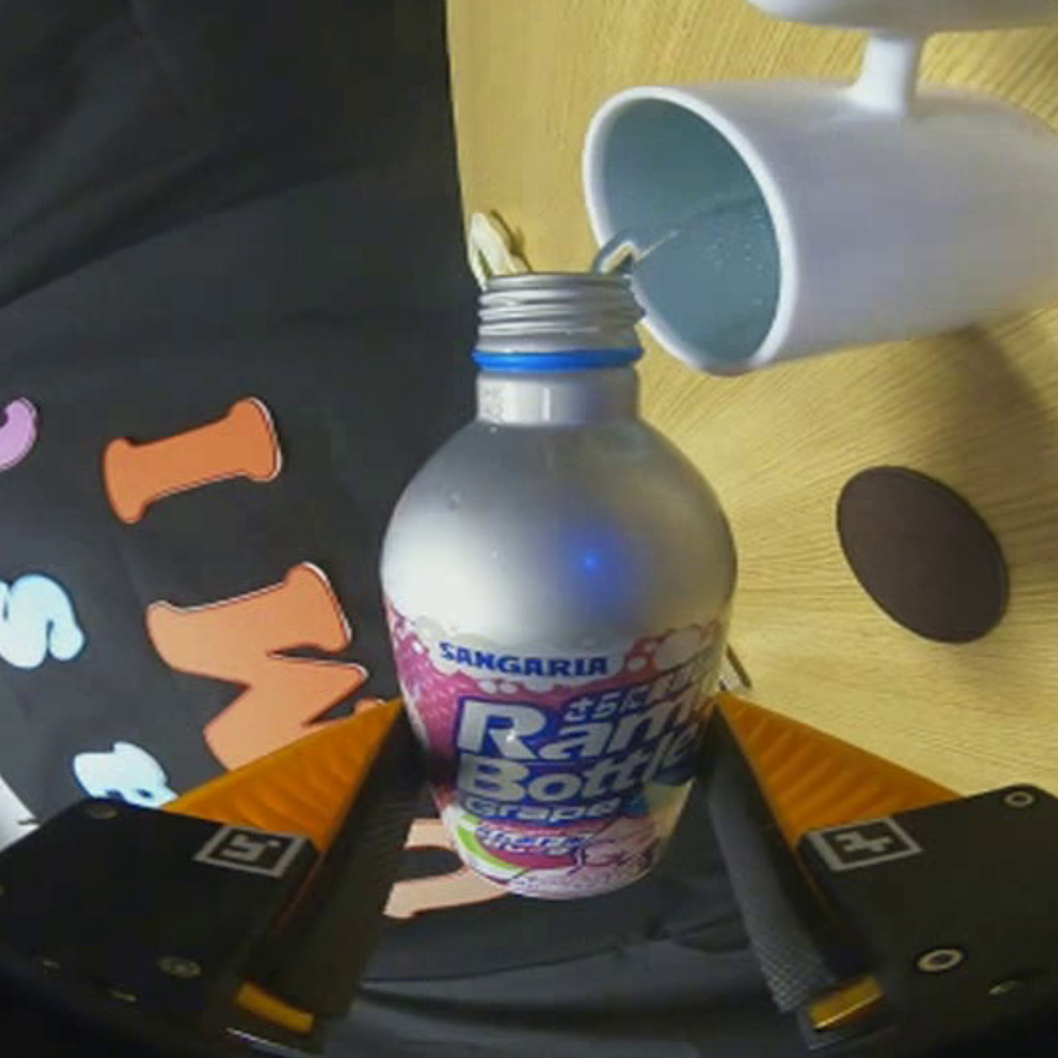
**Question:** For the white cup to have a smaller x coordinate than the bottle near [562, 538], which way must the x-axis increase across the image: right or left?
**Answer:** Left.

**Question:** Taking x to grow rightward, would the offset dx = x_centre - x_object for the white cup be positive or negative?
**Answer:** Negative.

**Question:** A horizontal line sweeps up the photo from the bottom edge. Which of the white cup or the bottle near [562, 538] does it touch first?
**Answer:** The bottle.

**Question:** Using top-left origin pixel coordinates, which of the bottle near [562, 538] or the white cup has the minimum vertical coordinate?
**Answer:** The white cup.

